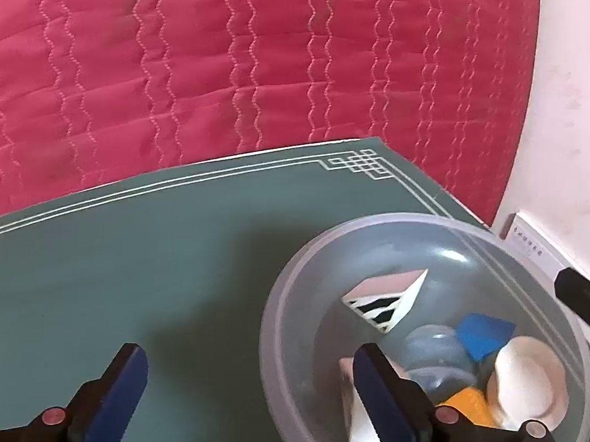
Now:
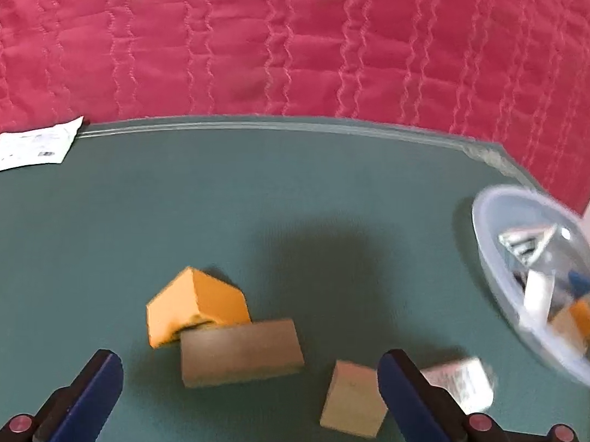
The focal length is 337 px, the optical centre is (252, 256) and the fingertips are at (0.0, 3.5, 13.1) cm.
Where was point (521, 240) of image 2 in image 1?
[372, 301]
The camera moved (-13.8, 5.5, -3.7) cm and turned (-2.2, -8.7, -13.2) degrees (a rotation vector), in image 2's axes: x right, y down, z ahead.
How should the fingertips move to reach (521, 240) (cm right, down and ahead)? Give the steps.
In image 1: (372, 301)
Lens distortion: too large to triangulate
Depth by eye: about 22.5 cm
Right of the camera: about 23.6 cm
Down from the camera: about -1.4 cm
From the fingertips = (right, down, depth) - fingertips = (23.6, -1.4, 22.5) - (0.0, 3.5, 13.1) = (23.6, -4.9, 9.4) cm
Between the fingers? no
